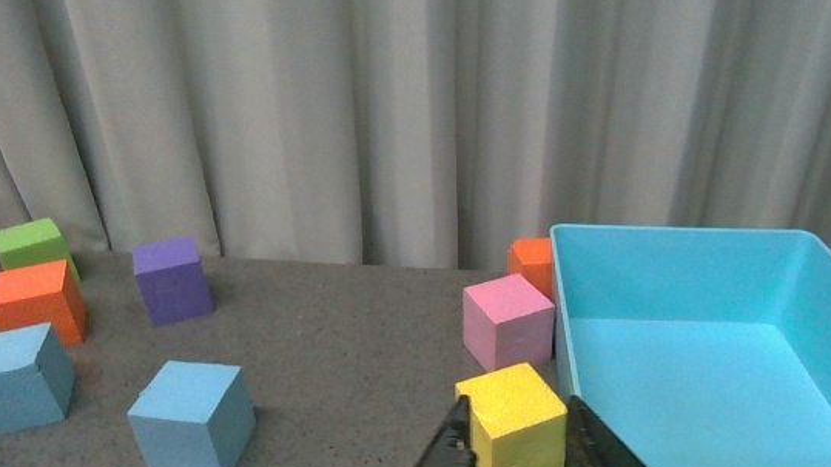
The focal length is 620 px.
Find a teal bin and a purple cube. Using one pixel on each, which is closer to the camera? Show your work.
Teal bin: at (767, 386), depth ≈ 52.6 cm
Purple cube: at (170, 275), depth ≈ 58.7 cm
Comparison: 52.6 < 58.7
Closer to the camera: teal bin
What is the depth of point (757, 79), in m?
0.631
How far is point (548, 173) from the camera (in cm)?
66.3
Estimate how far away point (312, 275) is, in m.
0.694
